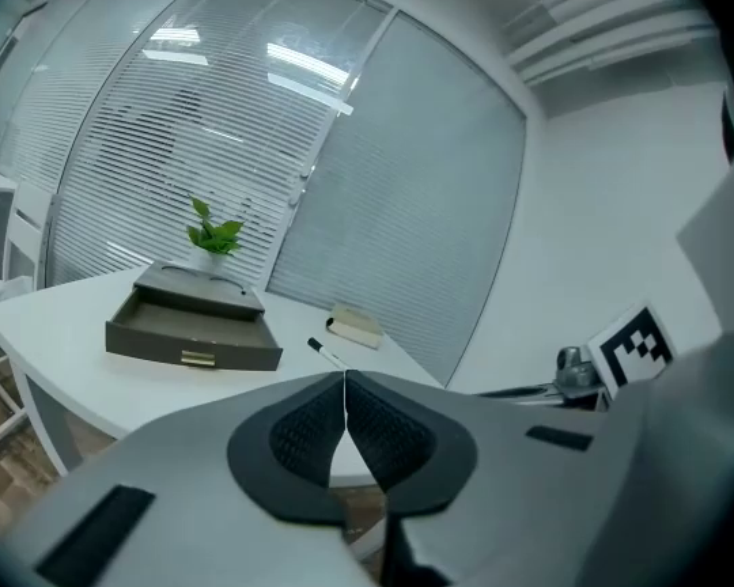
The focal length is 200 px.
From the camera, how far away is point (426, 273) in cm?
91.1

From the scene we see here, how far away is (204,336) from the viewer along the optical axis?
26.9cm

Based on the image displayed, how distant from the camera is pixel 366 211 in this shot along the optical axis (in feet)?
2.446

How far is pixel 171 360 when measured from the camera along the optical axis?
0.596ft

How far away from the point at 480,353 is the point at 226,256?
1304 millimetres

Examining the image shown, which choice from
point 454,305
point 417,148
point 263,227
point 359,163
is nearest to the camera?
point 263,227

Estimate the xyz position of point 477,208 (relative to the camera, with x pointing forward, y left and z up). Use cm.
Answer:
(94.4, -57.6, 42.4)

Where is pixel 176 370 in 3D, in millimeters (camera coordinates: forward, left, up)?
(179, 225, -98)

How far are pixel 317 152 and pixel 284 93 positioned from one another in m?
0.289

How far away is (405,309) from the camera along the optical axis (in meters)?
0.915

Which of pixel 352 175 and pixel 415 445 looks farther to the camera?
pixel 352 175

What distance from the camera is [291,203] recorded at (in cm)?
62.3

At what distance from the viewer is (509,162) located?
3.205 ft

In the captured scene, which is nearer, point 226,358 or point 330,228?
point 226,358

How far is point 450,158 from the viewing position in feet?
2.704

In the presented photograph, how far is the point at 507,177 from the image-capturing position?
0.991m

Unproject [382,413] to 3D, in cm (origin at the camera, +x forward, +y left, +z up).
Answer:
(8.2, -0.7, -5.2)

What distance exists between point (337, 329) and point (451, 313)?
69.9cm

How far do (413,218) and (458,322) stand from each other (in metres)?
0.606

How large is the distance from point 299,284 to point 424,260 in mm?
544

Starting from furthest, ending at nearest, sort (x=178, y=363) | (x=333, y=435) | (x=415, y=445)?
(x=178, y=363) > (x=333, y=435) > (x=415, y=445)

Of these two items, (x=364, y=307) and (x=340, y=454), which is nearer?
(x=340, y=454)

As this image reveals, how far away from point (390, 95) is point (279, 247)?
808 millimetres
